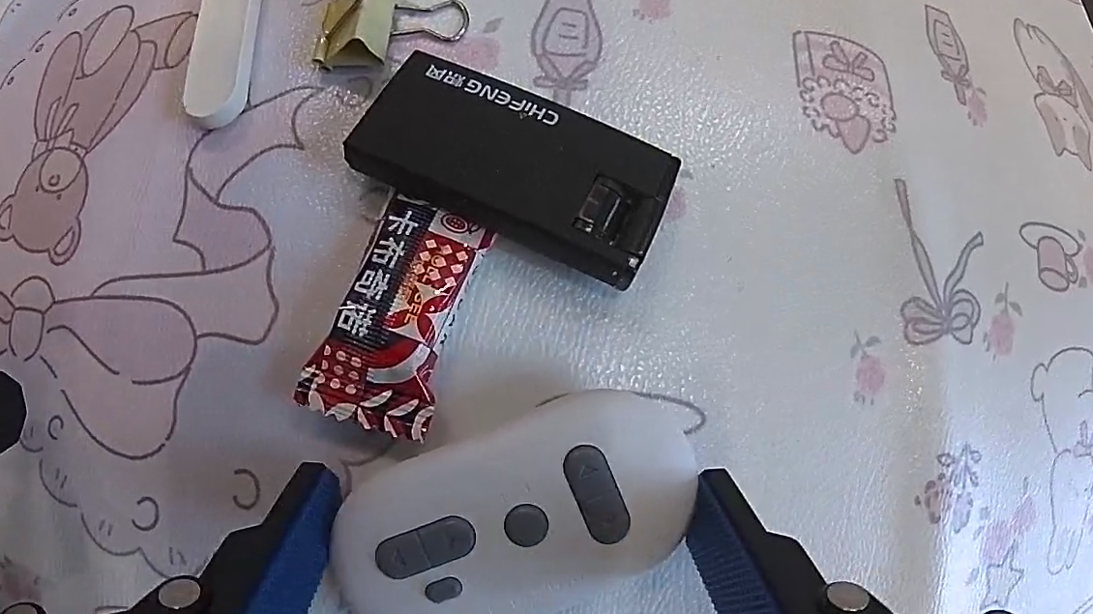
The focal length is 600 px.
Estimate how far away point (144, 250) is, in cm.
13.1
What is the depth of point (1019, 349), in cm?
12.6
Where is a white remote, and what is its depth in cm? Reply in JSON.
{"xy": [483, 536], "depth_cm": 10.6}
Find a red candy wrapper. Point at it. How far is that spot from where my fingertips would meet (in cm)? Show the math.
Where the fingertips would meet: at (513, 486), depth ≈ 12.9 cm
Red candy wrapper: at (369, 374), depth ≈ 11.6 cm
Forward = object depth - fingertip depth = 11.6 - 12.9 = -1.3 cm
Right of the fingertips ≈ -2.9 cm
Down from the fingertips ≈ -2.6 cm
Total distance = sqrt(forward^2 + right^2 + down^2) = sqrt((-1.3)^2 + (-2.9)^2 + (-2.6)^2) = 4.1 cm
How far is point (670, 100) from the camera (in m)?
0.137
